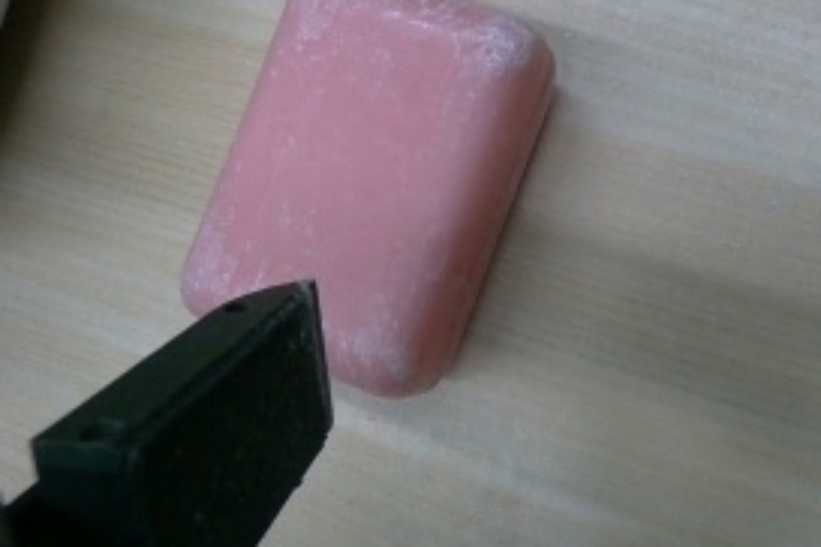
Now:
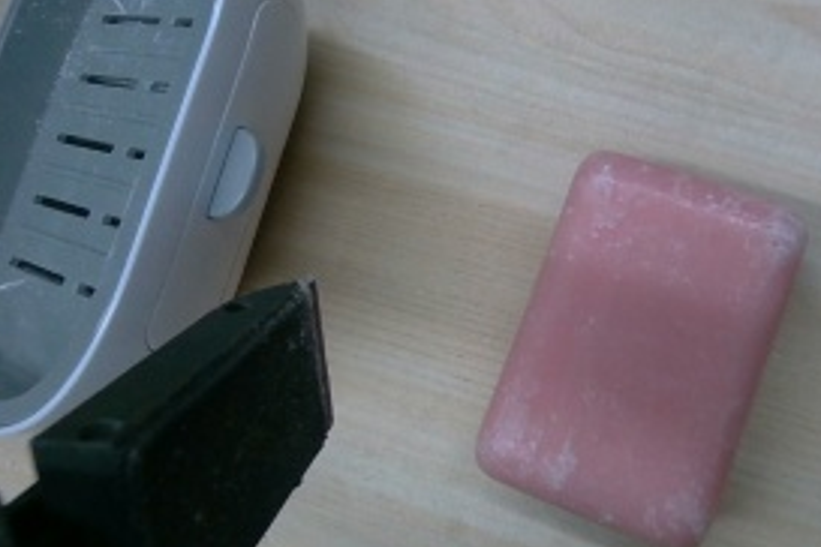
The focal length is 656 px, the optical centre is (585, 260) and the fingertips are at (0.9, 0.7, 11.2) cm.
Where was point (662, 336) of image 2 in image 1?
[362, 156]
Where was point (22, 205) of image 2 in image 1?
out of view
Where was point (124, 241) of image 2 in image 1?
out of view
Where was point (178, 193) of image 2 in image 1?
out of view
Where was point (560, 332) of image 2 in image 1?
[260, 154]
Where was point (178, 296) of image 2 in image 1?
out of view
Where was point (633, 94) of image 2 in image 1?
out of view
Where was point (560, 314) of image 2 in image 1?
[261, 135]
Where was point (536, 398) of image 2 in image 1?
[231, 226]
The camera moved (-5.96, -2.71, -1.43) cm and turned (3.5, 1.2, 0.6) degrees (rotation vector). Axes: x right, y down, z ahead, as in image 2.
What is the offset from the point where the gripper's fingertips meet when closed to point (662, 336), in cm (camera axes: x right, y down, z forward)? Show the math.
In image 1: (362, 156)
Lens distortion: small
Without the rotation = (362, 156) rotated by (-3.5, -1.2, -0.6) degrees = (347, 199)
Parallax in x = 347 − 662 = -315 px
Pixels from centre = 347 − 585 = -238 px
Depth = (focal length × move right − pixels from centre × move ahead) / parallax = (656 × (-5.96) − (-238) × (-1.43)) / (-315) = (-3909.76 − 340.34) / (-315) = -4250.1 / (-315) = 13.5 cm
Right of the camera = (x − centre x) × depth / focal length = (662 − 585) × 13.5 / 656 = 1.6 cm
Down from the camera = (y − centre y) × depth / focal length = (336 − 260) × 13.5 / 656 = 1.6 cm
Offset = (right, down, depth) − fingertips = (1.6, 1.6, 13.5) − (0.9, 0.7, 11.2) = (0.7, 0.9, 2.3) cm
Would the fingertips close on that exact spot? no
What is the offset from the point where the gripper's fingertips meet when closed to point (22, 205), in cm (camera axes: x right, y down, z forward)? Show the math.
In image 1: out of view, so can't triangulate
Estimated depth ≈ 16.2 cm
Right of the camera ≈ -14.1 cm
Down from the camera ≈ -1.4 cm
Offset = (right, down, depth) − fingertips = (-14.1, -1.4, 16.2) − (0.9, 0.7, 11.2) = (-15.0, -2.1, 5.0) cm
Would the fingertips close on that exact spot? no
